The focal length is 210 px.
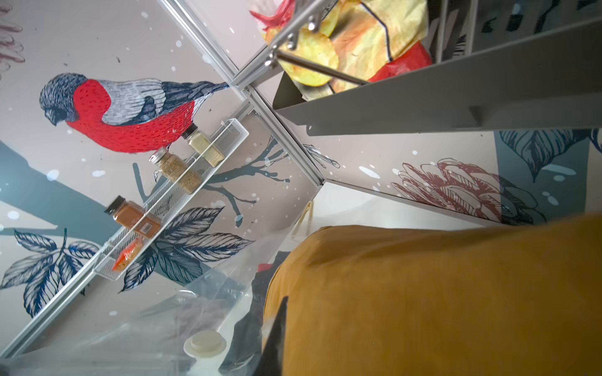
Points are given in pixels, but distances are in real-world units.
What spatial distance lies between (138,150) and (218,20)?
366 mm

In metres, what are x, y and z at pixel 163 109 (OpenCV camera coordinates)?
(-0.371, -0.190, 0.562)

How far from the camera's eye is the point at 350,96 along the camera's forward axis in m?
0.15

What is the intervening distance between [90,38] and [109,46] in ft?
0.11

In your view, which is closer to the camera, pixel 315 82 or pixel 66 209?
pixel 315 82

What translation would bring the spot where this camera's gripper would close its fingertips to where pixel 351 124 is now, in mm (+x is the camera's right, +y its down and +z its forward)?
(48, -107, 112)

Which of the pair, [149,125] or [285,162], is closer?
[149,125]

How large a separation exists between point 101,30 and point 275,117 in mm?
444

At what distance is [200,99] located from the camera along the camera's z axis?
60.2 centimetres

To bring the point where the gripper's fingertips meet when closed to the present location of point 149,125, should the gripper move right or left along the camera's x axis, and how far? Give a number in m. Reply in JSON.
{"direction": "left", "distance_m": 0.402}

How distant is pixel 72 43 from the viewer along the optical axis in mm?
460

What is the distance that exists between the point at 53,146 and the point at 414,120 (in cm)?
71.7

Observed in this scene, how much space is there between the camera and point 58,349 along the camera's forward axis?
0.53 m

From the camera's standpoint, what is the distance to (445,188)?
0.43 m

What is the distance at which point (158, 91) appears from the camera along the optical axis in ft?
1.81

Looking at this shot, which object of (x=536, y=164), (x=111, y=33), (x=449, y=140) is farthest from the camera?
(x=111, y=33)

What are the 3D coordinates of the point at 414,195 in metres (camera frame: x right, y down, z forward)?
(0.275, 0.021, 0.515)

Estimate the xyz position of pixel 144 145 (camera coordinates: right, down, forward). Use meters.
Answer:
(-0.417, -0.099, 0.555)

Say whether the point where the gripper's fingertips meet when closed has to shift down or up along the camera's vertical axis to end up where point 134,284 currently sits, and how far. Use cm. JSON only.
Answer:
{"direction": "down", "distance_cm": 21.1}

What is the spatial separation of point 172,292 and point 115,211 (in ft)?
1.05

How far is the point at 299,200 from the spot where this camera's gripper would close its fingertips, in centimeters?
73.8

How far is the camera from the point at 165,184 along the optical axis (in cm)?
55.9

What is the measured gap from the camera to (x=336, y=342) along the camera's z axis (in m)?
0.07

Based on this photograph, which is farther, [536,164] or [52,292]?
[52,292]

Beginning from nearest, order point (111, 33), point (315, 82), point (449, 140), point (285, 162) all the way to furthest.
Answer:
point (315, 82) < point (449, 140) < point (111, 33) < point (285, 162)

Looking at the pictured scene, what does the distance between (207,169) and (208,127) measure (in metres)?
0.15

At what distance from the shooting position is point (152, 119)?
554 mm
